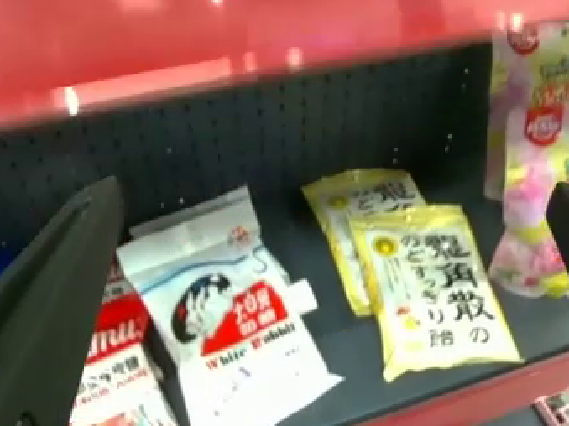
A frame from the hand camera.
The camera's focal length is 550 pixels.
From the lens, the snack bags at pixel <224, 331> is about 0.495 meters away.
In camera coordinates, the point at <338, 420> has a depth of 0.478 meters.
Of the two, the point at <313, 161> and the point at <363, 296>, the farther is the point at <313, 161>.
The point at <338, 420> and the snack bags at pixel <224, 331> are 0.127 meters apart.
